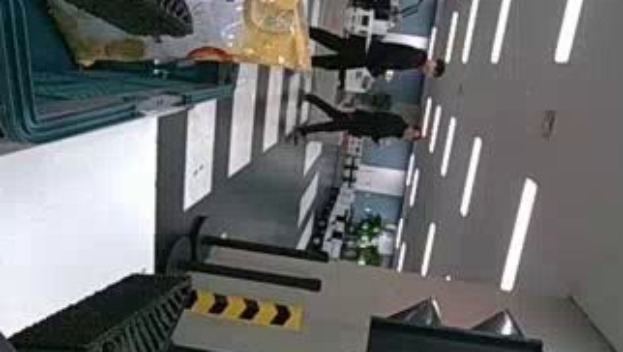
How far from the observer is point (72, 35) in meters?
0.409

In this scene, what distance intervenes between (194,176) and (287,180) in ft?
9.858

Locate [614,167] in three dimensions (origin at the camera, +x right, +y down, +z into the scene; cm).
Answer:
(203.8, -5.5, 263.8)

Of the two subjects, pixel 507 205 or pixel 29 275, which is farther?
pixel 507 205

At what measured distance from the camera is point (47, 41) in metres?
0.412

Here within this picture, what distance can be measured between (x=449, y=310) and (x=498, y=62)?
430.0 centimetres

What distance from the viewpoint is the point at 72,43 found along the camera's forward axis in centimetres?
41.7

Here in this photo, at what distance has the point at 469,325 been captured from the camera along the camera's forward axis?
258.2 centimetres

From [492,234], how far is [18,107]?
5.370 metres

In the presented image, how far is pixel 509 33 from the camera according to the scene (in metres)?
5.372

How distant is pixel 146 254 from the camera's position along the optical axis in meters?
0.674

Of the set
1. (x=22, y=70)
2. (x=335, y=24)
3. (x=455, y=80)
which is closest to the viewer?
(x=22, y=70)

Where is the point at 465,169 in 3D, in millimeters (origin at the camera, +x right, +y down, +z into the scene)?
(2554, -112, 6757)

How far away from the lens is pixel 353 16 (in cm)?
850.2

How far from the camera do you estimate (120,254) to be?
0.606 m

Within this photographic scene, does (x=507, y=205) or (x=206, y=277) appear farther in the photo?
(x=507, y=205)

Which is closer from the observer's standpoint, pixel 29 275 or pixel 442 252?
pixel 29 275

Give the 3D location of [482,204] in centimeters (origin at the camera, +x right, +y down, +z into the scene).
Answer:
(232.2, 38.1, 551.9)

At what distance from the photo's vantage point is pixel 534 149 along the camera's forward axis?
13.177 ft

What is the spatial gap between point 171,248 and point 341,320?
1.081m

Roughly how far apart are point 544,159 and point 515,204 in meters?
0.748

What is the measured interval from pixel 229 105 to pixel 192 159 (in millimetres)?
627

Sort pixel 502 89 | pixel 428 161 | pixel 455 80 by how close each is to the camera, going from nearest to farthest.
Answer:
pixel 502 89 < pixel 455 80 < pixel 428 161
